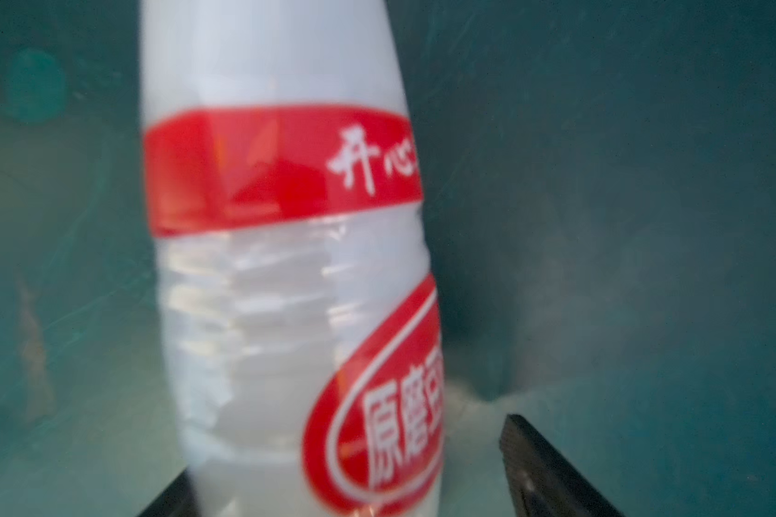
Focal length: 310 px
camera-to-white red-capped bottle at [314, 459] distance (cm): 5.7
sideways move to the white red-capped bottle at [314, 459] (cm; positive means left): 0.9
